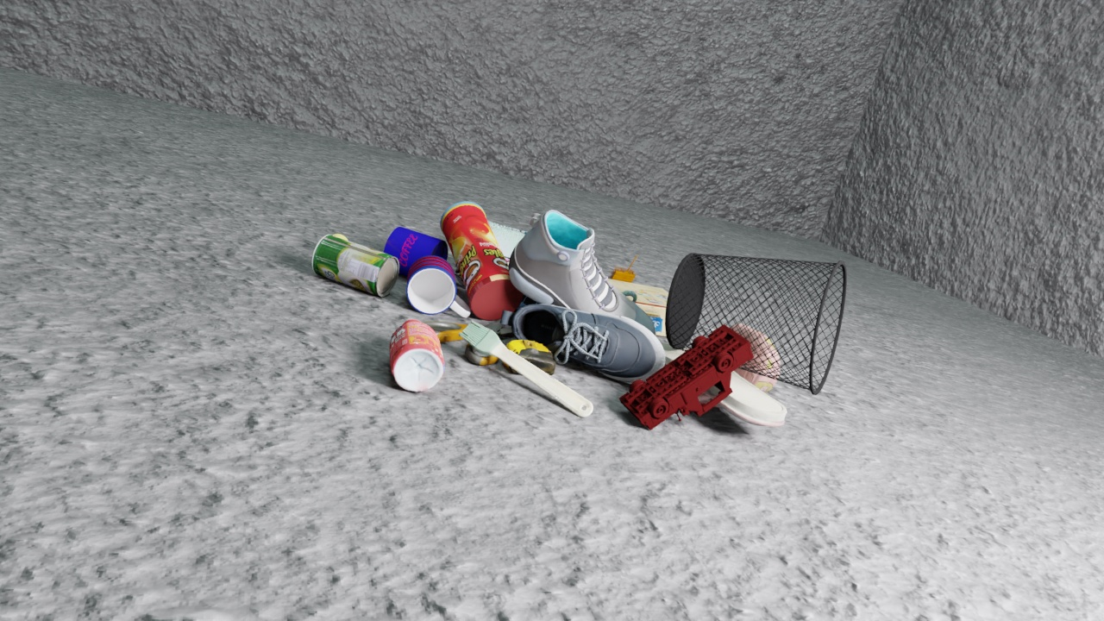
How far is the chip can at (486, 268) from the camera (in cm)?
129.3
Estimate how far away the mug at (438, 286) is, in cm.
122.9
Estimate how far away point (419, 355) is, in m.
0.932
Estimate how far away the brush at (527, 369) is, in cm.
101.4
